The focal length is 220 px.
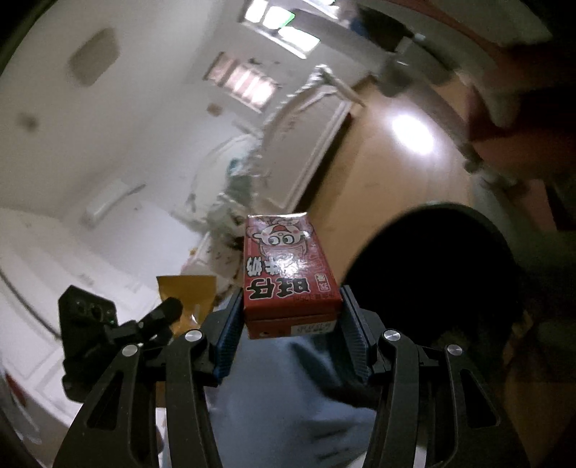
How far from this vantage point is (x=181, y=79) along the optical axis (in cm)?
299.8

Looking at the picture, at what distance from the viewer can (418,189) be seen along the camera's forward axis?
92.0cm

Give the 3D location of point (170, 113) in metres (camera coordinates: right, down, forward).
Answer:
(-2.157, -2.299, 3.128)

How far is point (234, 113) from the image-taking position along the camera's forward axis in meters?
3.595

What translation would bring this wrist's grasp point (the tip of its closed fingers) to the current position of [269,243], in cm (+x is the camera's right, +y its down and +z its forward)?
(-1.3, -3.4, 0.9)

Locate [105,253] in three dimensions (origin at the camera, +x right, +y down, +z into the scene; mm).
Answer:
(-2313, 169, 2094)

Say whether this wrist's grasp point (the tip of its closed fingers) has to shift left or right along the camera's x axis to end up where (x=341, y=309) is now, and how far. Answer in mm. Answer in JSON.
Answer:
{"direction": "right", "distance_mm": 26}

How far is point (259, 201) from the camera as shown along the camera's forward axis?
5.299 ft

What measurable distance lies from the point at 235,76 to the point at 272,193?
3.200 m

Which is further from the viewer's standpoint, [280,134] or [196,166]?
[196,166]

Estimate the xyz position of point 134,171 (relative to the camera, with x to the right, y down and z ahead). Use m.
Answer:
(-2.582, -1.155, 2.926)

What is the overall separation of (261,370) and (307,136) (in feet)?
6.503

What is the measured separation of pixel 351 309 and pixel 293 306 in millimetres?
28

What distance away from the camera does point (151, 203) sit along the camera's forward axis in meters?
3.045

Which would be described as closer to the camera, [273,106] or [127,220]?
[127,220]

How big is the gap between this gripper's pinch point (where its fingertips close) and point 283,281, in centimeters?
2.2

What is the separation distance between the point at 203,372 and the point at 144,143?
13.739 ft

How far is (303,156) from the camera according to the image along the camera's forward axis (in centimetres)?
183.0

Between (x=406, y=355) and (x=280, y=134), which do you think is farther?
(x=280, y=134)

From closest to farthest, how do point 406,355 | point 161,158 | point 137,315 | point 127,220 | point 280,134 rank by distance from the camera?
point 406,355, point 137,315, point 280,134, point 127,220, point 161,158

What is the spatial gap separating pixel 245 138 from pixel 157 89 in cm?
191.0

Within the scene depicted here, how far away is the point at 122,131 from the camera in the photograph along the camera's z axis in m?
2.525

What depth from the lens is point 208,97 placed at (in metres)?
3.367

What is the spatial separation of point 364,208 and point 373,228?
195 millimetres

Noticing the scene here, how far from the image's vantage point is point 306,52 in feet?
8.615

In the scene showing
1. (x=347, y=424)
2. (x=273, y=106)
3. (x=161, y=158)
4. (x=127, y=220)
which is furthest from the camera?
(x=273, y=106)

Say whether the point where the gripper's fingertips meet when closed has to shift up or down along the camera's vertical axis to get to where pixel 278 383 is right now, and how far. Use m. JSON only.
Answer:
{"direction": "down", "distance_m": 0.107}
